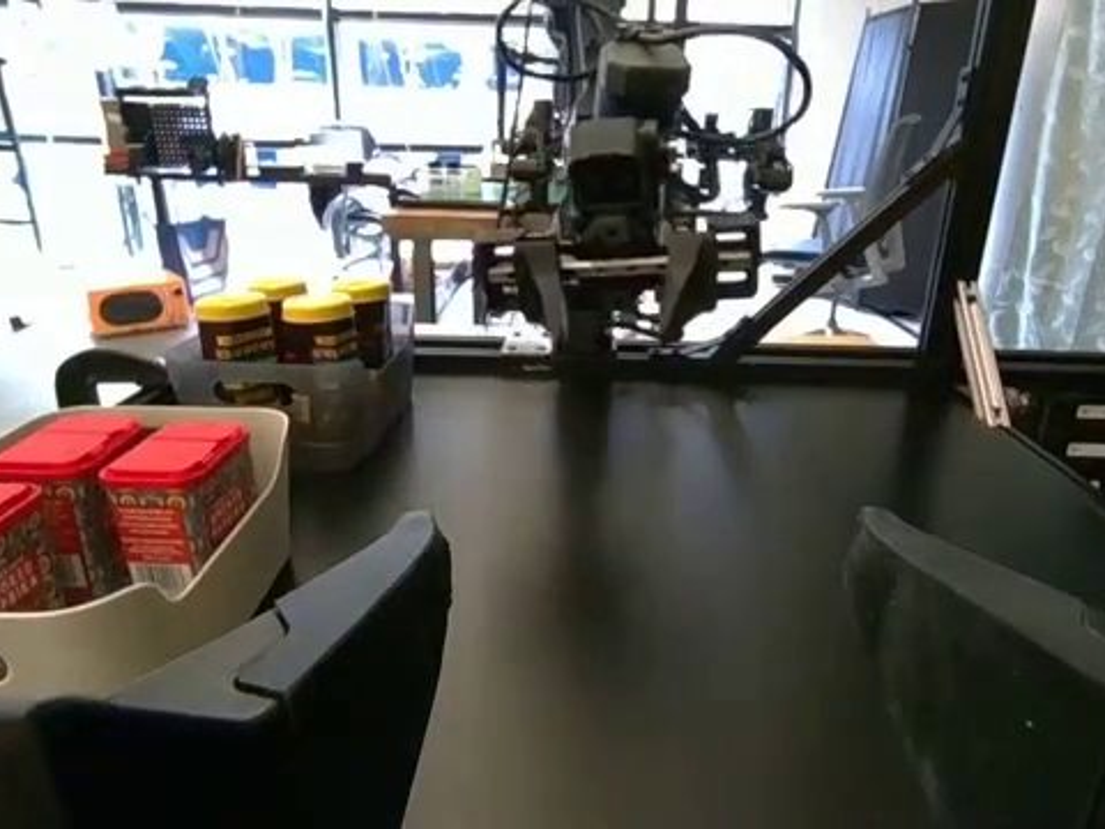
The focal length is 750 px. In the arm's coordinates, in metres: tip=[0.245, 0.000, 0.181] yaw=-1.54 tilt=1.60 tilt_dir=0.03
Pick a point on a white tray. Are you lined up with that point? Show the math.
White tray: pixel (81, 648)
Where the gripper would land, going straight down: below the picture
Error right in the picture ~ -0.183 m
Error up in the picture ~ 0.124 m
Picture right, in the arm's axes = (cos(yaw), sin(yaw)) = (cos(-1.54), sin(-1.54)) = (0.031, -1.000)
Picture up, in the arm's axes = (-sin(yaw), cos(yaw)) = (1.000, 0.031)
Move = error right * picture right + error up * picture up = -0.183 * (0.031, -1.000) + 0.124 * (1.000, 0.031) = (0.118, 0.187) m
Goal = tip + move = (0.245, 0.000) + (0.118, 0.187) = (0.363, 0.187) m
Distance to move = sqrt(0.118**2 + 0.187**2) = 0.221 m
Lined up (within 0.02 m)? 0.221 >= 0.02, so no
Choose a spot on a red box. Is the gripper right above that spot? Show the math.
Red box: pixel (180, 482)
Where the gripper would land, going straight down: below the picture
Error right in the picture ~ -0.193 m
Error up in the picture ~ 0.218 m
Picture right, in the arm's axes = (cos(yaw), sin(yaw)) = (cos(-1.54), sin(-1.54)) = (0.031, -1.000)
Picture up, in the arm's axes = (-sin(yaw), cos(yaw)) = (1.000, 0.031)
Move = error right * picture right + error up * picture up = -0.193 * (0.031, -1.000) + 0.218 * (1.000, 0.031) = (0.212, 0.200) m
Goal = tip + move = (0.245, 0.000) + (0.212, 0.200) = (0.457, 0.200) m
Distance to move = sqrt(0.212**2 + 0.200**2) = 0.291 m
Lined up (within 0.02 m)? 0.291 >= 0.02, so no
